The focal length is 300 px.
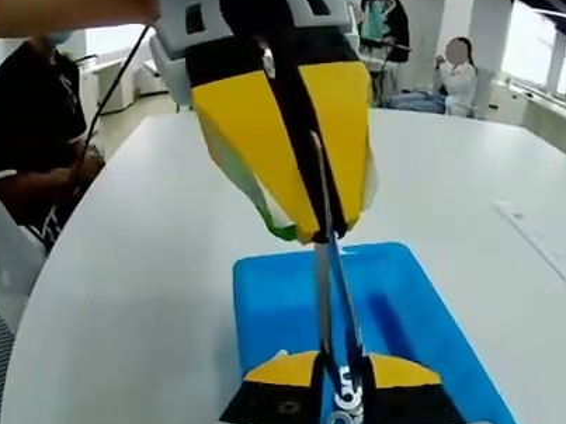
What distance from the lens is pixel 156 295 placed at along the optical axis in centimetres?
22.8

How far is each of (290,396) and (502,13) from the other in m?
4.807

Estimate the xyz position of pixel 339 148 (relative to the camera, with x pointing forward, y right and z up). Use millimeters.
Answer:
(73, 14, 16)

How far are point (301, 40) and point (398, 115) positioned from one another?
2.191 ft

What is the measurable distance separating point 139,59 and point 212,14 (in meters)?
4.623

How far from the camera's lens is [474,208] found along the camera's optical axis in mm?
333

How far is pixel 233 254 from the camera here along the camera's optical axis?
0.269 meters

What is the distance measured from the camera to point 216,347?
0.191 metres

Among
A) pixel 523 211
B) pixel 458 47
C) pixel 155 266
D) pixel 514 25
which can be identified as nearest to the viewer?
pixel 155 266

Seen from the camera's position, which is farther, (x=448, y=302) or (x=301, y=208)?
(x=448, y=302)

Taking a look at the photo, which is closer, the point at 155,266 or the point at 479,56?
the point at 155,266

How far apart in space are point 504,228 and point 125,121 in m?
3.694

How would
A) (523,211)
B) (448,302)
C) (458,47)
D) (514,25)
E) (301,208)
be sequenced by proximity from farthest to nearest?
(514,25)
(458,47)
(523,211)
(448,302)
(301,208)

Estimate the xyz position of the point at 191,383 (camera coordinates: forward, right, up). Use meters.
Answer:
(0.166, -0.066, -0.110)

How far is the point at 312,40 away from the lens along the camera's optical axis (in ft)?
0.283

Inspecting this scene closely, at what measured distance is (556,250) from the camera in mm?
255

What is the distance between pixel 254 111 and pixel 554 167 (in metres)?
0.780

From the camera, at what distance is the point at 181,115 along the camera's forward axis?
0.636 metres

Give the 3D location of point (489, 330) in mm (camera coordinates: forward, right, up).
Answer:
(185, 164, -98)

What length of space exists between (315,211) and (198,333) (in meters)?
0.171

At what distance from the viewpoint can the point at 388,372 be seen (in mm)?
82

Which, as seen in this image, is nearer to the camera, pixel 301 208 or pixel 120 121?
pixel 301 208

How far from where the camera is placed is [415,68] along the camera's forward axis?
374.7 cm
